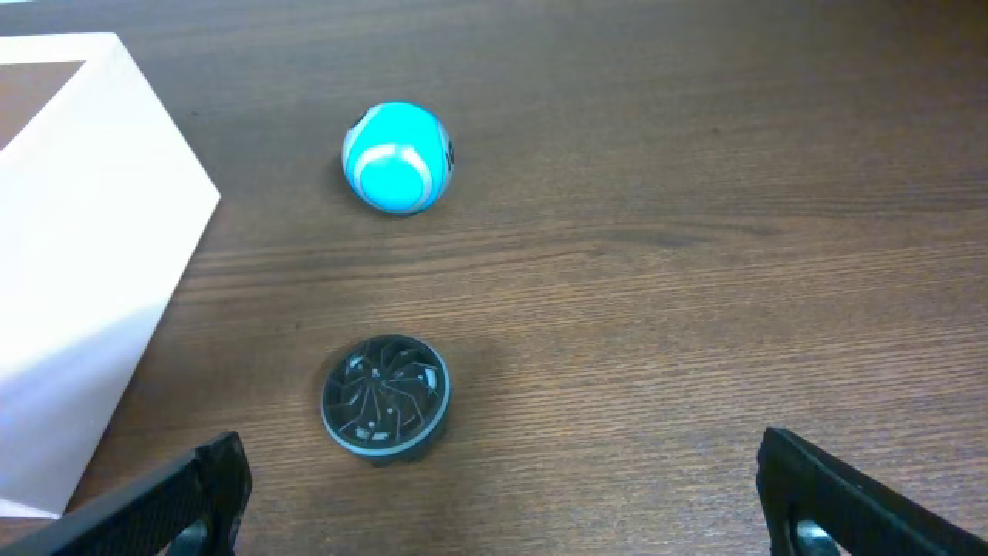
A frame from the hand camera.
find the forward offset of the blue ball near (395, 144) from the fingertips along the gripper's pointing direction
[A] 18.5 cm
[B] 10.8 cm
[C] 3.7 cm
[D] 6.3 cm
[A]
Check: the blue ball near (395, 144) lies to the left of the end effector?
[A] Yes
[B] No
[A]
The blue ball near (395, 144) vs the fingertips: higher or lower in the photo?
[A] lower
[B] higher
[B]
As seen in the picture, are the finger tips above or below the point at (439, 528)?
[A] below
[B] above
[B]
